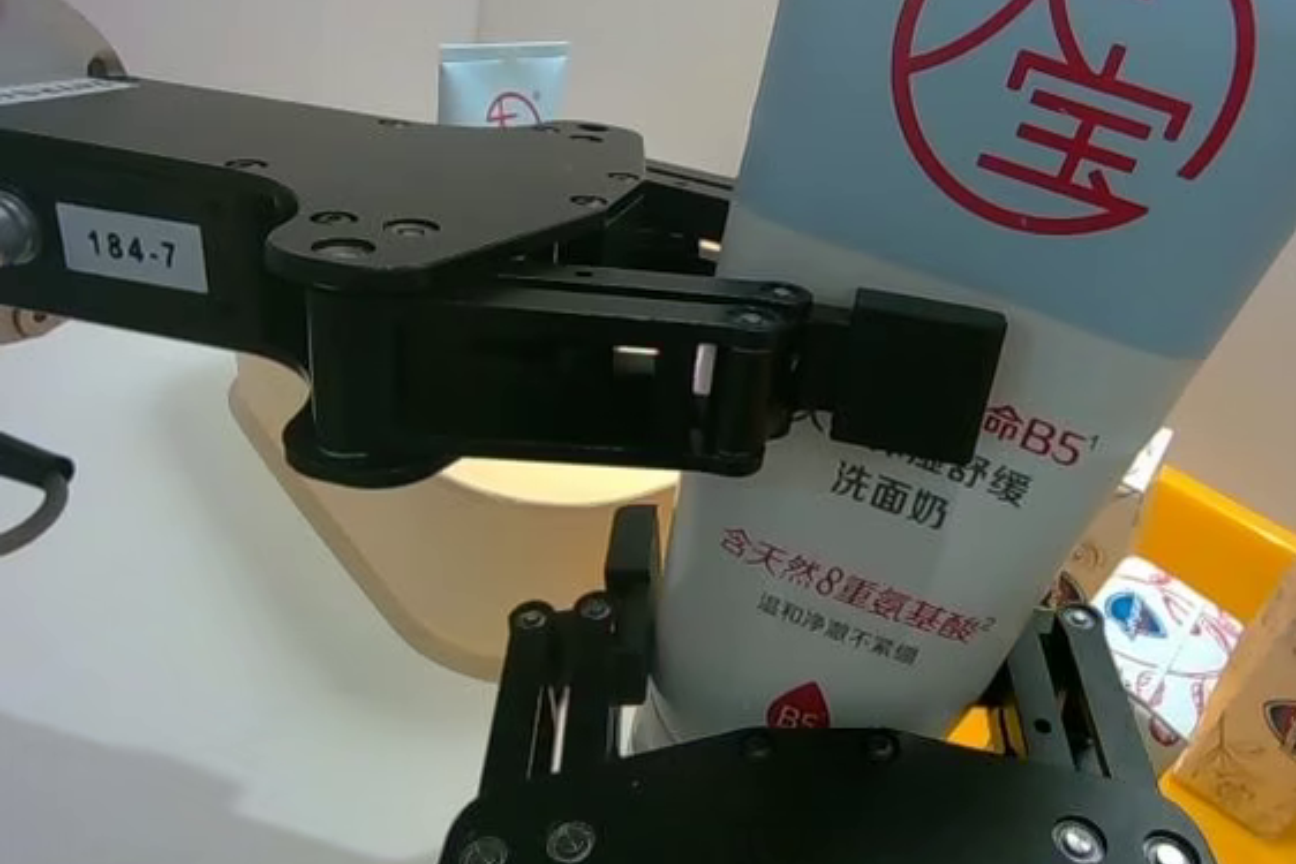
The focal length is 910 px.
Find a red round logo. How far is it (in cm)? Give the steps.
Pixel: (1057, 176)
Edges: (893, 55), (1255, 55)
Size in the image = 1255 - 893 = 362 px
Physical size: about 3.2 cm
Distance = focal length * physical size / size in the image = 910 * 3.2 / 362 = 8.0 cm
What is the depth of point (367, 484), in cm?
9.3
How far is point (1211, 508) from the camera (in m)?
0.374
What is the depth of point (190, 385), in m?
0.400
